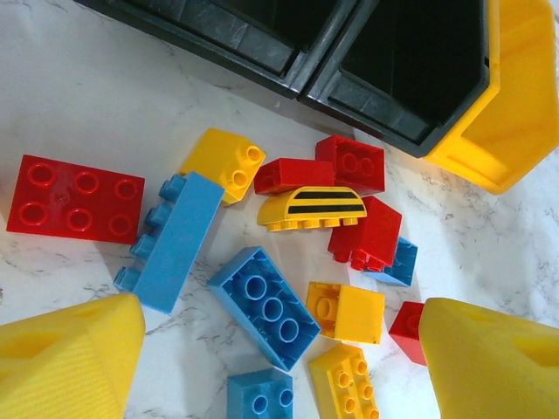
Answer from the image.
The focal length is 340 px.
Q1. Imagine someone sliding the striped yellow lego at (307, 207) over to the red lego at (63, 200). Right or left, in the image?
A1. left

Q2. To move the long blue lego at (251, 288) onto the spot where the red lego at (63, 200) is, which way and how far in camera left/right, up/down and forward/back? Use m. A rough figure will do.
A2. 0.07 metres left, then 0.05 metres up, then 0.05 metres back

Q3. Tell me if the striped yellow lego at (307, 207) is up or down from the long blue lego at (251, 288) in this photo.
A3. up

Q4. Would the fingertips end up beyond the striped yellow lego at (307, 207) if the gripper moved forward exactly 0.23 metres? True or false?
A4. true

